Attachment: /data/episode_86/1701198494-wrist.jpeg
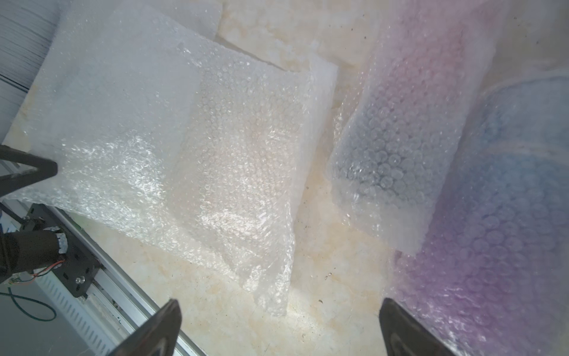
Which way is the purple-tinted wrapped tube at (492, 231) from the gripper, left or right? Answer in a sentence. Relative to my fingers, the purple-tinted wrapped tube at (492, 231) is on my right.
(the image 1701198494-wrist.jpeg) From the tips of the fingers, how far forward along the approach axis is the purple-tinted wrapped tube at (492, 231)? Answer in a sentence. The gripper's remaining advance to be level with the purple-tinted wrapped tube at (492, 231) is 6.2 cm.
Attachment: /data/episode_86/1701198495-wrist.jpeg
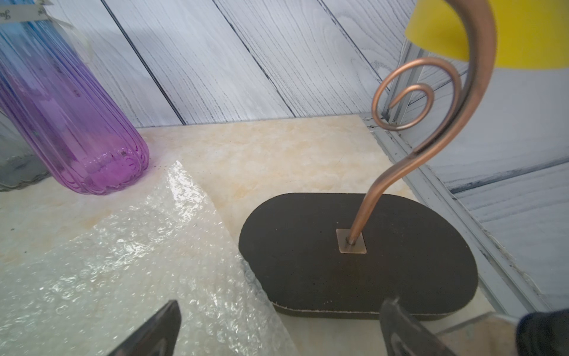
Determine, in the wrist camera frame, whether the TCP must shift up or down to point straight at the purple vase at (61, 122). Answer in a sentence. In my own camera frame, to point at the purple vase at (61, 122) I have to go up.
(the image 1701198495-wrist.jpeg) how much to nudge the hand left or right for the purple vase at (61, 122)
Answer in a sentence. The sideways correction needed to align the end effector with the purple vase at (61, 122) is 23.7 cm to the left.
